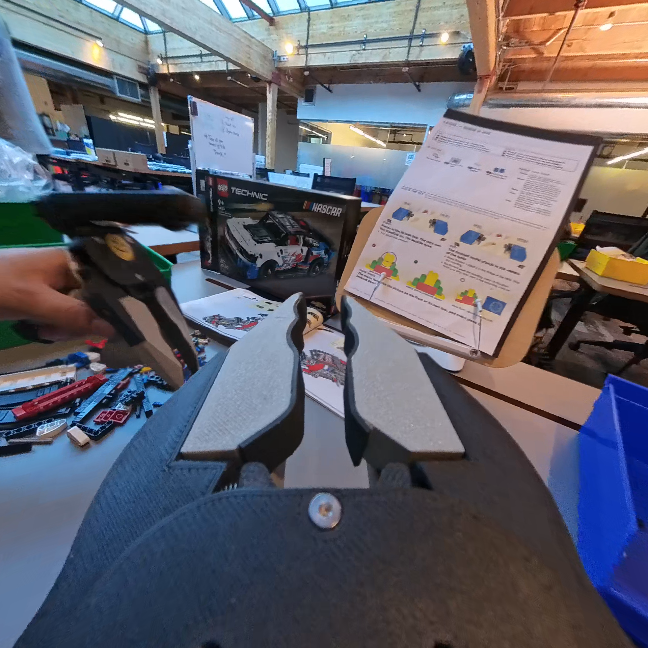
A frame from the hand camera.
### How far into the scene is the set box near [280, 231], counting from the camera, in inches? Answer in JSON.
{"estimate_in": 25.3}

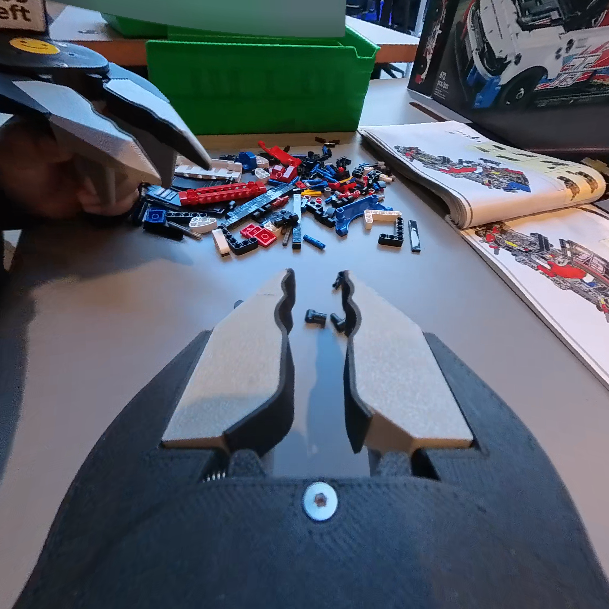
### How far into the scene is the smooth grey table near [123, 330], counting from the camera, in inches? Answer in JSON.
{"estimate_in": 8.3}

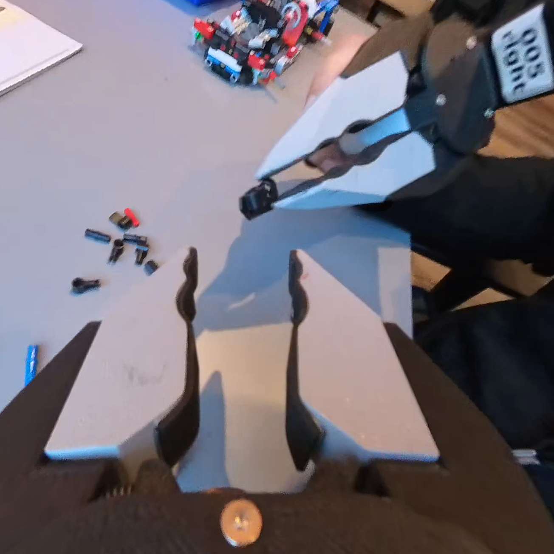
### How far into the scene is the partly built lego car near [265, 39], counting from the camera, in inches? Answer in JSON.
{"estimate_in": 14.8}

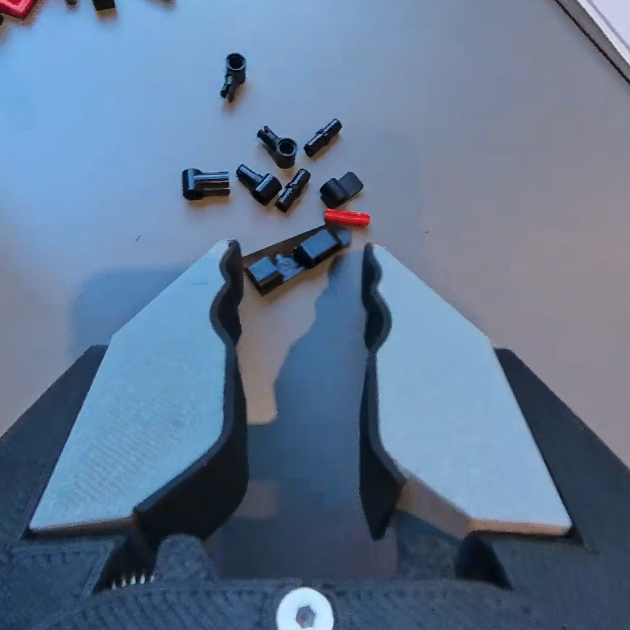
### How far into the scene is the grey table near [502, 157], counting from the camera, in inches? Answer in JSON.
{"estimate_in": 7.0}

